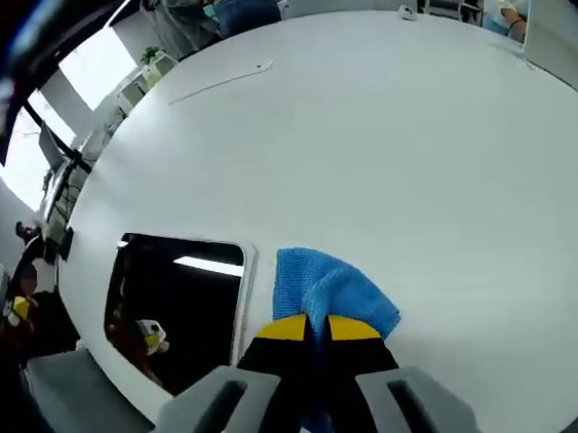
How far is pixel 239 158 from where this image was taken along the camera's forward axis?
0.23 metres

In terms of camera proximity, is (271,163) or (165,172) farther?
(165,172)

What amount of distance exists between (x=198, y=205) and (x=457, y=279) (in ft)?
0.81

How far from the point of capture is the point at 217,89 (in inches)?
14.45

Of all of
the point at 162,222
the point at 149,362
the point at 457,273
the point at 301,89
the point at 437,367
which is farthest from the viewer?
the point at 301,89

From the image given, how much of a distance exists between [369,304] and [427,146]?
0.16 metres

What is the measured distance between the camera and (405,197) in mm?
156

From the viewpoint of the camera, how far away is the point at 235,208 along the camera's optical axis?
20.0cm

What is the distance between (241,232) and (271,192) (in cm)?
4.5

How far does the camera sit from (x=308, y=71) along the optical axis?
0.30 m

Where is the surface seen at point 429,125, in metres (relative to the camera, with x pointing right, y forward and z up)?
(0.149, 0.181, 0.099)

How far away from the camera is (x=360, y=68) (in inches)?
10.46

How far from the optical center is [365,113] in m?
0.21

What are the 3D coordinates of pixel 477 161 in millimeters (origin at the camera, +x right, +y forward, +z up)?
(184, 147, 56)

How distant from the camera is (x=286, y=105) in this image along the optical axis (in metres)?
0.26

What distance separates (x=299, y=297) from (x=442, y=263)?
107mm

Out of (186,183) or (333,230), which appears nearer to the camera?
(333,230)

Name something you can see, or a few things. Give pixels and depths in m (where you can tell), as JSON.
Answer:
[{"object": "mirror", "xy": [176, 304]}, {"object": "cloth", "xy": [326, 293], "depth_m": 0.109}, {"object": "tabletop", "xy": [376, 145], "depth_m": 0.188}]
